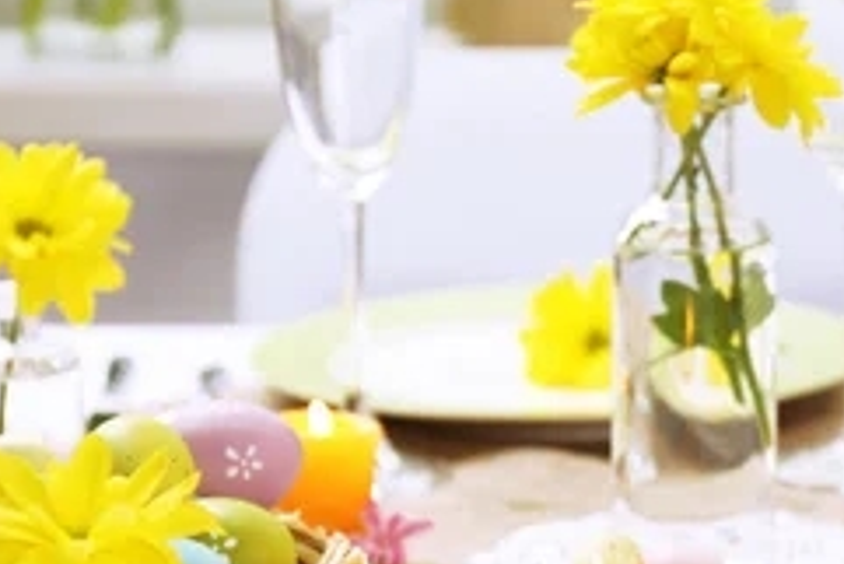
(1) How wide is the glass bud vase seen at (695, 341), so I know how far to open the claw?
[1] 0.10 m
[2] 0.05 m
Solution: [2] 0.05 m
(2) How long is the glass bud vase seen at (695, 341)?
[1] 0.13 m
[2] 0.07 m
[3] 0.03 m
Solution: [1] 0.13 m
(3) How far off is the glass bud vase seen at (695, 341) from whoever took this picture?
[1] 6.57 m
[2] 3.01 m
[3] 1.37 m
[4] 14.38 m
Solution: [3] 1.37 m
